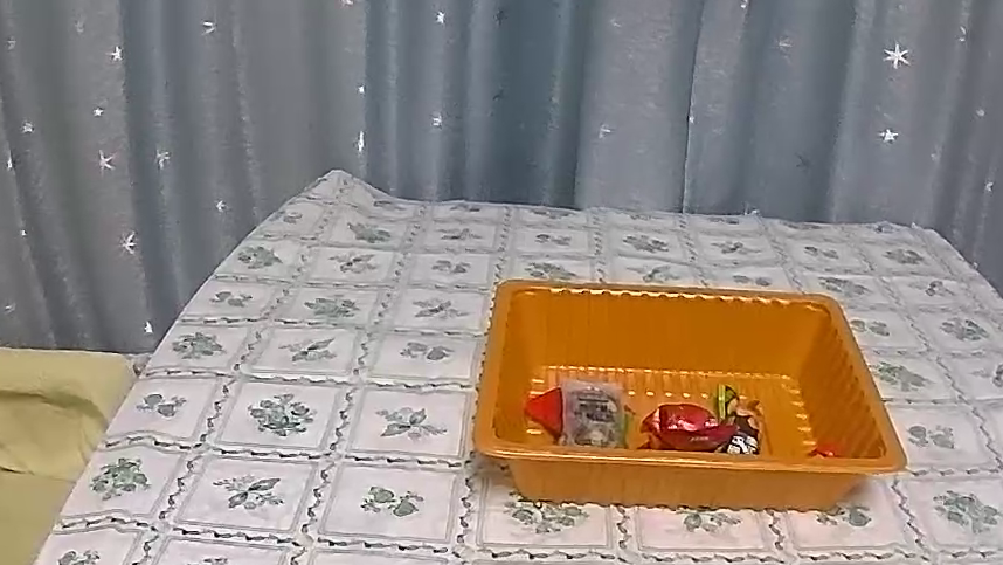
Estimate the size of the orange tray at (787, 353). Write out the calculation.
True span ≈ 27.5 cm
Edge pixels: (480, 388), (884, 406)
Span in the image = √((884 - 480)² + (406 - 388)²) = 404 px
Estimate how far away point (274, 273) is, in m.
0.815
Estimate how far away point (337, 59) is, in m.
0.947
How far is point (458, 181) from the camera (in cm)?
106.5
